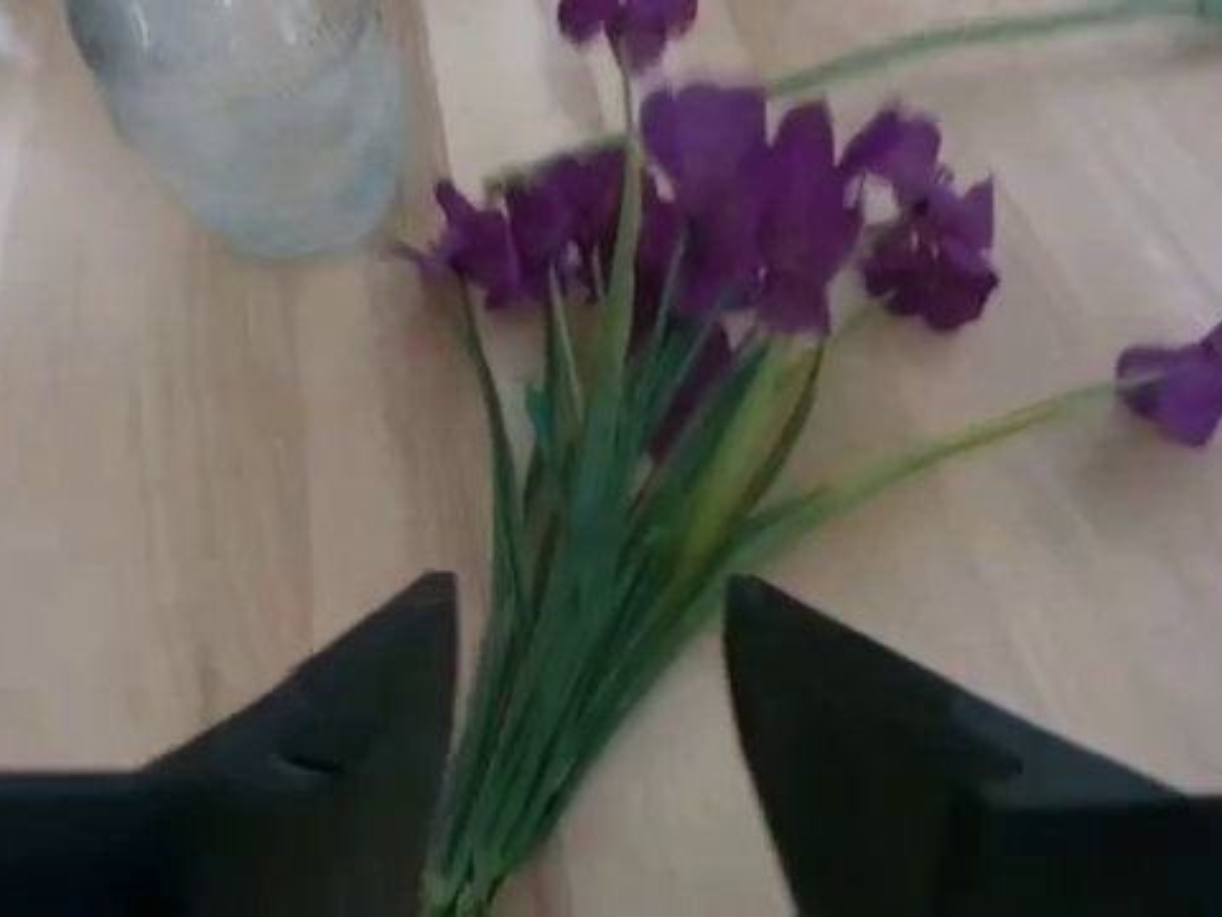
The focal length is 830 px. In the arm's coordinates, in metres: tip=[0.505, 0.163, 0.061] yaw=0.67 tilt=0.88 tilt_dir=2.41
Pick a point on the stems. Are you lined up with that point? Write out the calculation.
Stems: pixel (579, 574)
Where the gripper would land if lowered vertically: (633, 699)
Offset right in the image ≈ -0.008 m
Offset up in the image ≈ 0.022 m
Image right, in the arm's axes = (cos(yaw), sin(yaw)) = (cos(0.67), sin(0.67)) = (0.784, 0.621)
Image up, in the arm's axes = (-sin(yaw), cos(yaw)) = (-0.621, 0.784)
Move = offset right * image right + offset up * image up = -0.008 * (0.784, 0.621) + 0.022 * (-0.621, 0.784) = (-0.020, 0.012) m
Goal = tip + move = (0.505, 0.163) + (-0.020, 0.012) = (0.485, 0.175) m
Length of the move = sqrt((-0.020)^2 + 0.012^2) = 0.023 m
Lined up (within 0.02 m)? 0.023 >= 0.02, so no
